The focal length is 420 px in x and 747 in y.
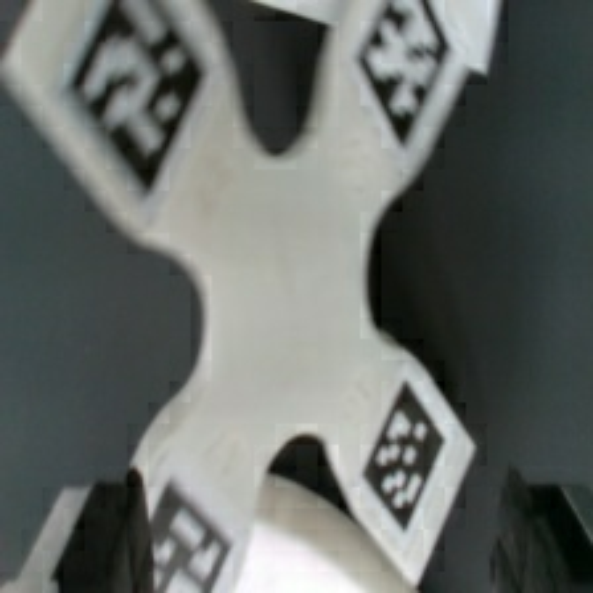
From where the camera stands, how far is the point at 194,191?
94 mm

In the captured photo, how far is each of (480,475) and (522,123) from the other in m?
0.07

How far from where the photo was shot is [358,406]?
115mm

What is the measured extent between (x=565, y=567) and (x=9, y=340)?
0.20 metres

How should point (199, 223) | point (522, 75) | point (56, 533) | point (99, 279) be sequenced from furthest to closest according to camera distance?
point (99, 279), point (522, 75), point (199, 223), point (56, 533)

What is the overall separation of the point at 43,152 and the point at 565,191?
0.18 m

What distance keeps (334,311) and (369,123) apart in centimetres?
2.8

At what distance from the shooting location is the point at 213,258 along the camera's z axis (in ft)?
0.32

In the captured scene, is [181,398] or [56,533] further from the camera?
[181,398]

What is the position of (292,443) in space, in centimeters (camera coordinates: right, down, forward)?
(-0.3, 3.2, 15.5)

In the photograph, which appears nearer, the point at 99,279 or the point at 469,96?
the point at 469,96

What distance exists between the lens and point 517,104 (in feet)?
0.41

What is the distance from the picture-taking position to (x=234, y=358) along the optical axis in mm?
102

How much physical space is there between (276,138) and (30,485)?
0.15 metres

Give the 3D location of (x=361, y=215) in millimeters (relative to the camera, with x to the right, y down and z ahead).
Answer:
(16, -11, 108)

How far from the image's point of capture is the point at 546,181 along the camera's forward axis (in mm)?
126

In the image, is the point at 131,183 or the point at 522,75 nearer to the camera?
the point at 131,183

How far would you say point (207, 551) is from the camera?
105mm

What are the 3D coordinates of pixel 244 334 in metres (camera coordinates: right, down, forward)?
(-0.014, 0.006, 0.102)

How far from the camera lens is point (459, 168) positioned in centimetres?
13.1

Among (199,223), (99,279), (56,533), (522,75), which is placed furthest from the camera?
(99,279)

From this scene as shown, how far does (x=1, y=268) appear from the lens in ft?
0.57

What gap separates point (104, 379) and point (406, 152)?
0.429ft
